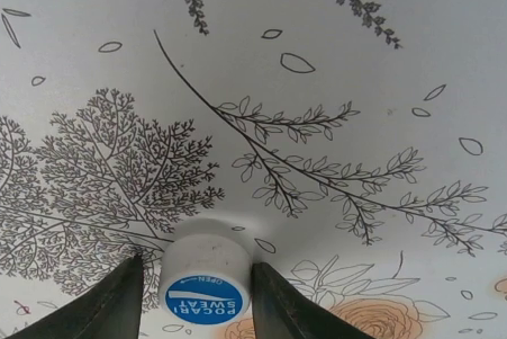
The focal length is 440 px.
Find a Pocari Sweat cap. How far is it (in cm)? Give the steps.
Location: (204, 282)
Opposite edges: (202, 324), (208, 233)
Apparent size = sqrt((208 - 202)^2 + (324 - 233)^2) = 91 px
Real size ≈ 3.0 cm
Depth = focal length * real size / apparent size = 440 * 3.0 / 91 = 14.5 cm
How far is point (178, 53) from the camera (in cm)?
10.3
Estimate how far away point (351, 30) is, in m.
0.097
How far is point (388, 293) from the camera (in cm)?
15.2
